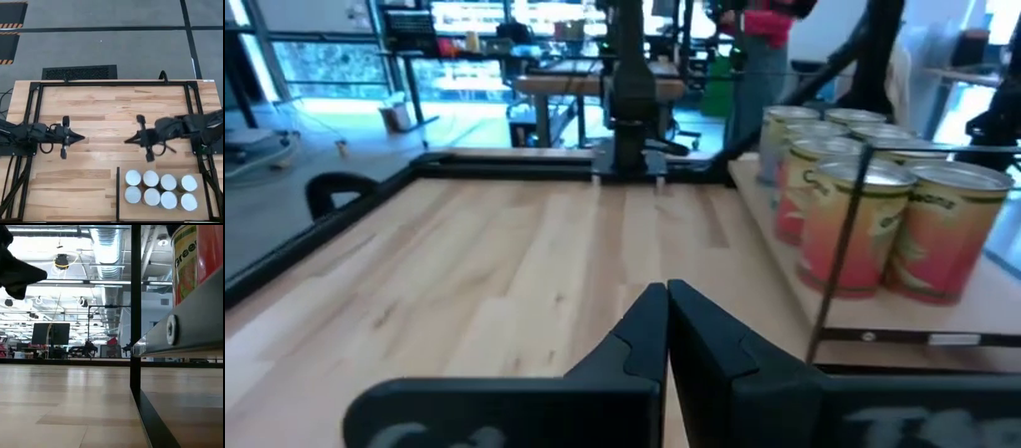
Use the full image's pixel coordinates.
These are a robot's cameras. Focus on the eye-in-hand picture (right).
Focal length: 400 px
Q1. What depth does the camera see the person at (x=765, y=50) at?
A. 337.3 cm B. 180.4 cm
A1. B

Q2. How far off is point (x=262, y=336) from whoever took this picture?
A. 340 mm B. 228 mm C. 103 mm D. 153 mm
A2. A

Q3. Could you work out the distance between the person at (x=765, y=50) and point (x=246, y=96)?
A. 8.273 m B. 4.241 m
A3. B

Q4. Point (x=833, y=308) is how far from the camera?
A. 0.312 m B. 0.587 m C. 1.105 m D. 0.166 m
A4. A

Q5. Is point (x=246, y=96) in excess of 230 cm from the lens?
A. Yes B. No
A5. A

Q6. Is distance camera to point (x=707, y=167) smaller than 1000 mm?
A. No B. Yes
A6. B

